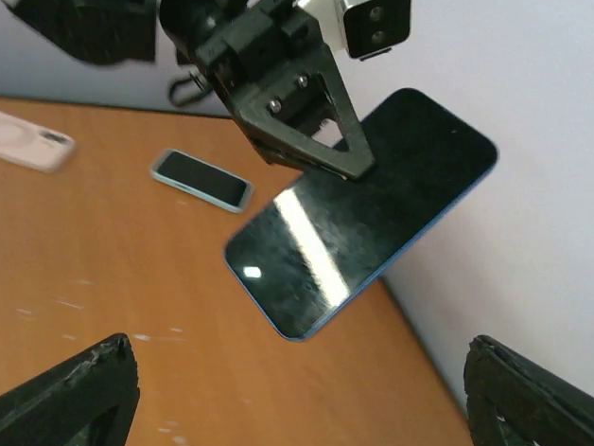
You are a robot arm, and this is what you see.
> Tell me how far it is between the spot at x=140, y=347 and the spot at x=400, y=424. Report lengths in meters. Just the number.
0.331
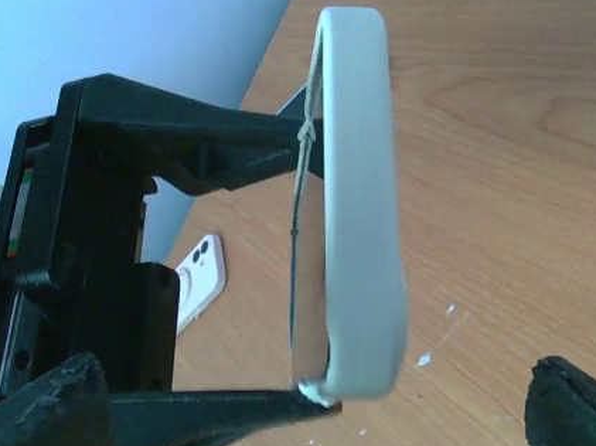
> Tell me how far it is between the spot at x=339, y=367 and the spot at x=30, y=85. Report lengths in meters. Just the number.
0.672
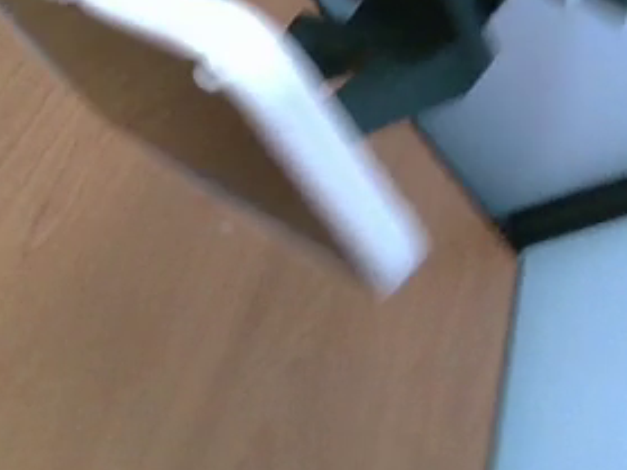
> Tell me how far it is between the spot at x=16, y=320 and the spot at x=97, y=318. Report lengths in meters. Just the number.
0.044
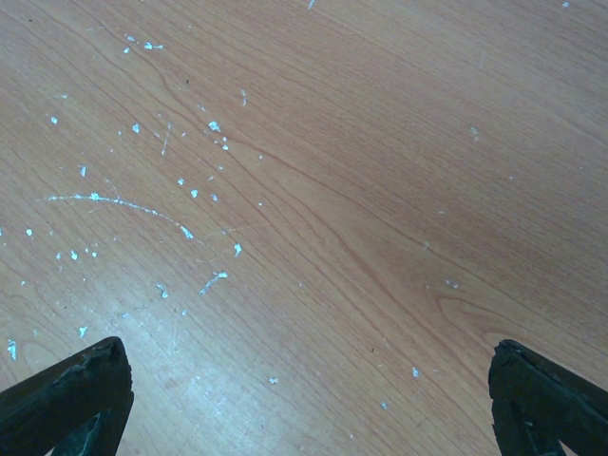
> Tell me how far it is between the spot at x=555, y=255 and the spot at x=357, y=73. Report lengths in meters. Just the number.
0.143
